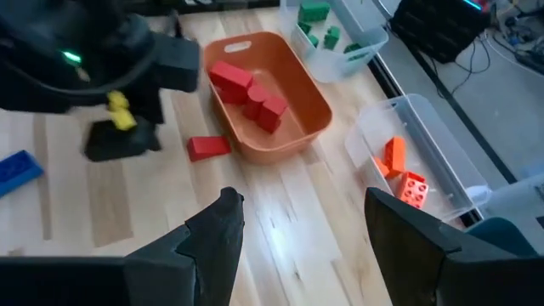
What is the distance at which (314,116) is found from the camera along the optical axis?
1.474ft

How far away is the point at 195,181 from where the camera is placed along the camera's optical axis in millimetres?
406

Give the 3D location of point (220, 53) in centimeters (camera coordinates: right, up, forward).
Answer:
(-9.0, 16.5, 45.0)

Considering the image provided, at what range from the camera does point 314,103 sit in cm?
43.9

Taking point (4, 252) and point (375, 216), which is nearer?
point (375, 216)

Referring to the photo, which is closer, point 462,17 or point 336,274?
point 336,274

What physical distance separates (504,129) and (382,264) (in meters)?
2.349

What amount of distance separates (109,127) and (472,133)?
2108 millimetres

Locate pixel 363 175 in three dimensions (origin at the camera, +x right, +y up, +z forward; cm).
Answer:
(14.5, -3.5, 45.5)

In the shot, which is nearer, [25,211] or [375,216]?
[375,216]

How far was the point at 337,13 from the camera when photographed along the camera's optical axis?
2.074ft

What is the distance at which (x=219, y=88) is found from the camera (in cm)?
44.8

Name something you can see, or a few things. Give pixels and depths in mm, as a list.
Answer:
- orange bin [308, 107]: 456 mm

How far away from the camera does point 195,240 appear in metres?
0.066

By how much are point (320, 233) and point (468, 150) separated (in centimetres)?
174.6

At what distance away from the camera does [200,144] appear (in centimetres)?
41.2

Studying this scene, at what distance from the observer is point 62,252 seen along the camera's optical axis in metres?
0.335

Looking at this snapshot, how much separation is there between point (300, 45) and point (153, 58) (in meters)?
0.347
